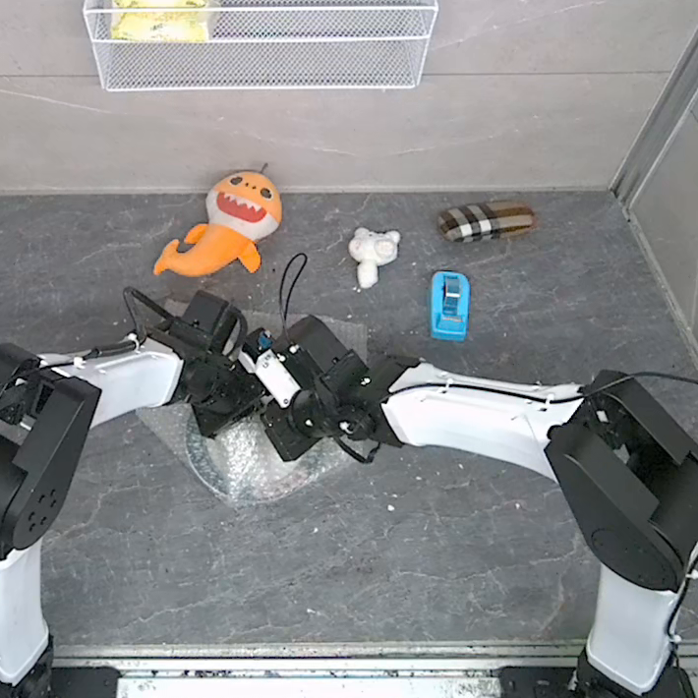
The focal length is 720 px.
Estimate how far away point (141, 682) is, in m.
0.771
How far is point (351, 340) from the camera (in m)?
1.030
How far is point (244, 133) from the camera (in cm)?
117.0
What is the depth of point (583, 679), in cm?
67.4
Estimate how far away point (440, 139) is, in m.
1.179
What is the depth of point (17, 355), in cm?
56.2
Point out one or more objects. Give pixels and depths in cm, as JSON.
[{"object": "orange shark plush toy", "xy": [243, 205], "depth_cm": 109.5}, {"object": "small white figurine", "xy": [370, 250], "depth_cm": 110.9}, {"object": "blue tape dispenser", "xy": [451, 288], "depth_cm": 104.2}, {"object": "plaid brown pouch", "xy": [478, 222], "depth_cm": 114.3}]
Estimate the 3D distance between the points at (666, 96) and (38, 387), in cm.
103.2
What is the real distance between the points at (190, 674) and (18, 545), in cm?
38.8
